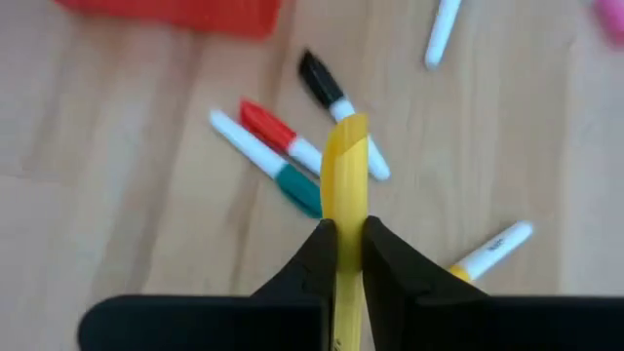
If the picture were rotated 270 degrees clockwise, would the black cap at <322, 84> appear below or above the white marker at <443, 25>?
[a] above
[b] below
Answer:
b
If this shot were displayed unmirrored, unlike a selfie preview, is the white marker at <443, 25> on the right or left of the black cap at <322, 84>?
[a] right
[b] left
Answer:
a
